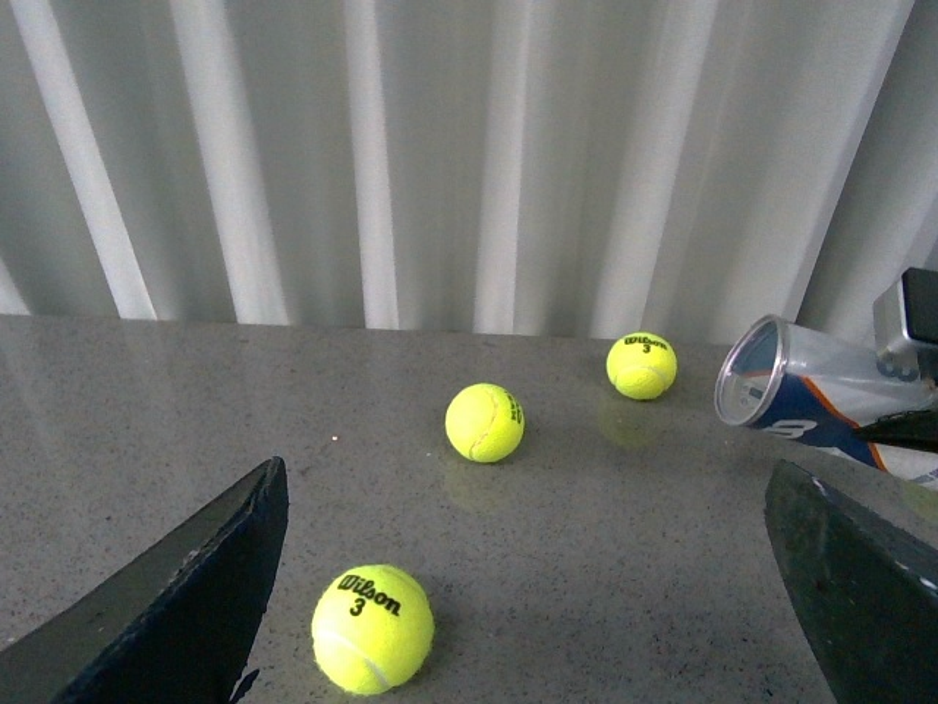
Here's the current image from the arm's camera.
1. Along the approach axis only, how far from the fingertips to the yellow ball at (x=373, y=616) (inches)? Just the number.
4.9
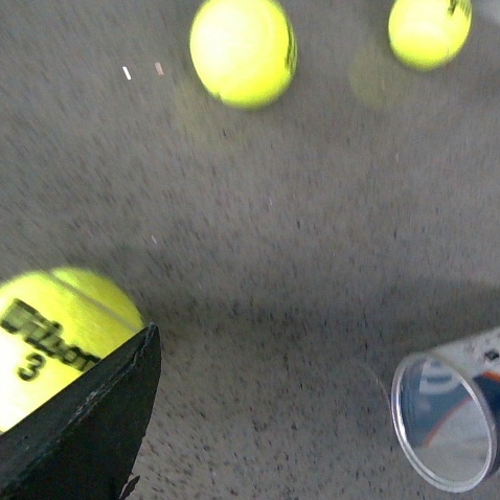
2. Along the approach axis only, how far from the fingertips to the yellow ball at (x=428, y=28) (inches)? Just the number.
12.4
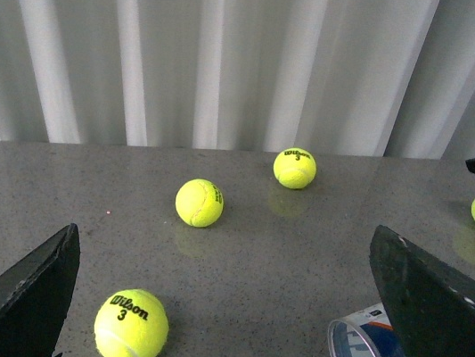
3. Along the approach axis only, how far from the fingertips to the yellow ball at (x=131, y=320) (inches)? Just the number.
4.9
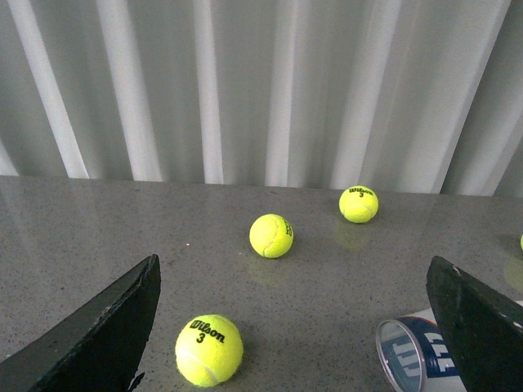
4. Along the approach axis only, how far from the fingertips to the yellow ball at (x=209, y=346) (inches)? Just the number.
4.8
